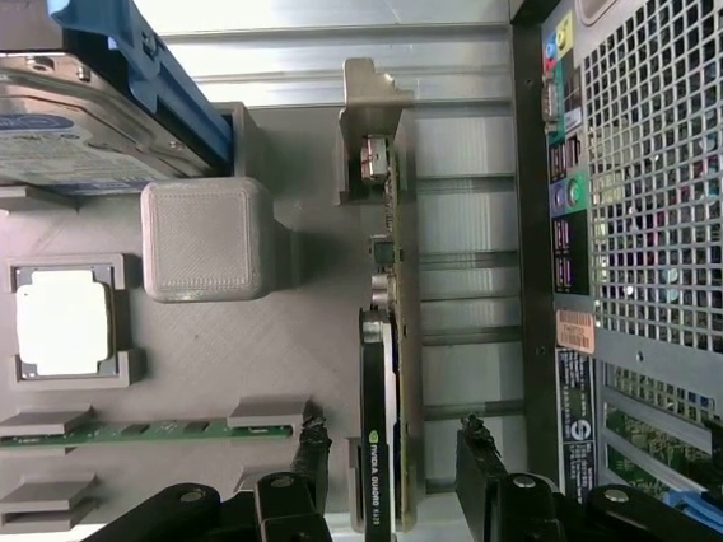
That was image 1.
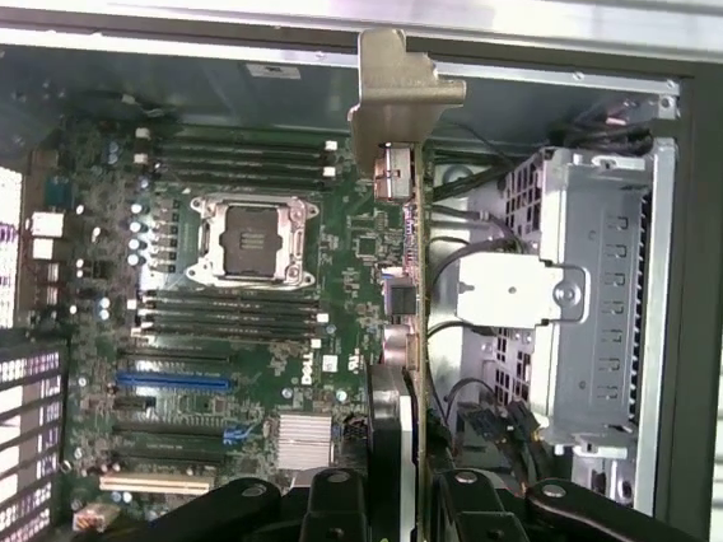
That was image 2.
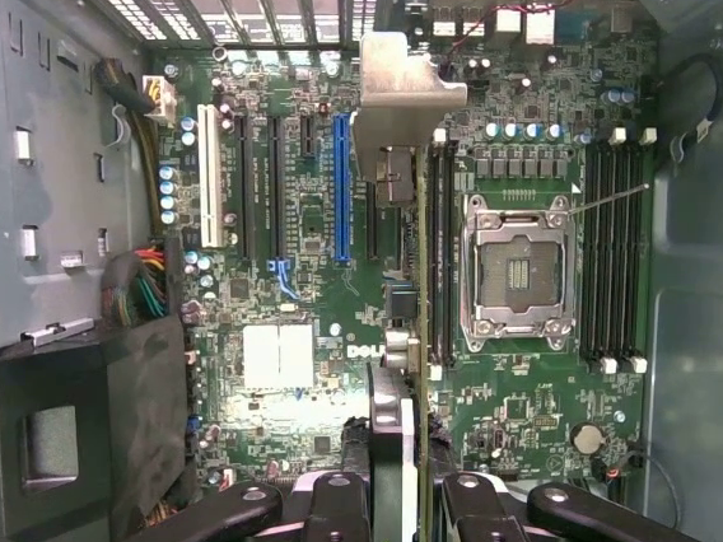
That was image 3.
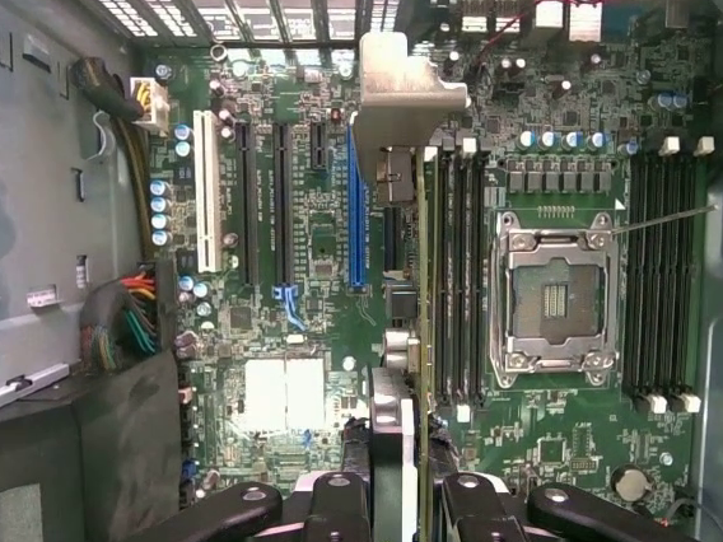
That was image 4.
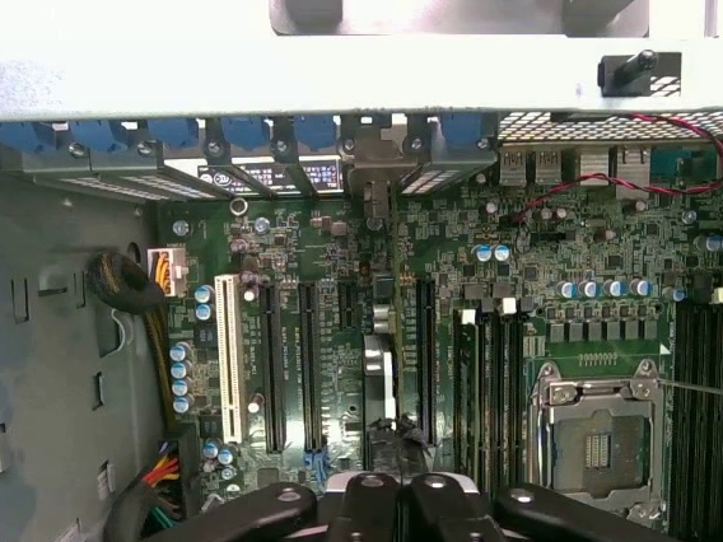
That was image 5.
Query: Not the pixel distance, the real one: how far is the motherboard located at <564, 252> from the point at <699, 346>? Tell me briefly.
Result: Best guess: 93 mm.
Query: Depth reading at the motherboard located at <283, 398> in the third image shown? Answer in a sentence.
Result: The depth is 330 mm.
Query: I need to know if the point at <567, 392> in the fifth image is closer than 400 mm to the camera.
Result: yes
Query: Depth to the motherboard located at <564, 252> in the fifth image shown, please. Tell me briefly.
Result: 266 mm from the camera.
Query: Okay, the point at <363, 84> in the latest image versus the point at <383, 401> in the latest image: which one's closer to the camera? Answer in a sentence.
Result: The point at <363, 84> in the latest image is closer.
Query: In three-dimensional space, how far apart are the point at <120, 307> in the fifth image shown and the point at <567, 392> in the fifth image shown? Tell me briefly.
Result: ~224 mm
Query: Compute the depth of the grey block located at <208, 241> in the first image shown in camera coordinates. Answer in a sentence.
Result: Its depth is about 115 mm.
